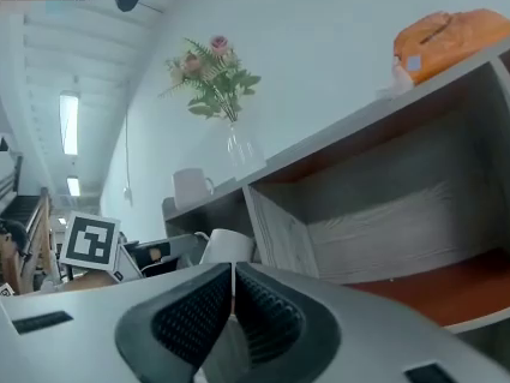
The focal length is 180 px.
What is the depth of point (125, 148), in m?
1.529
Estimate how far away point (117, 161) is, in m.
1.880
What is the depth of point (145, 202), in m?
1.022
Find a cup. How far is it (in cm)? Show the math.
Position in the image: (193, 187)
Endpoints: (174, 192), (207, 179)
Size in the image = sqrt((207 - 174)**2 + (192 - 179)**2) = 35 px
True size ~ 8.7 cm
Depth = focal length * true size / size in the image = 180 * 8.7 / 35 = 44.7 cm
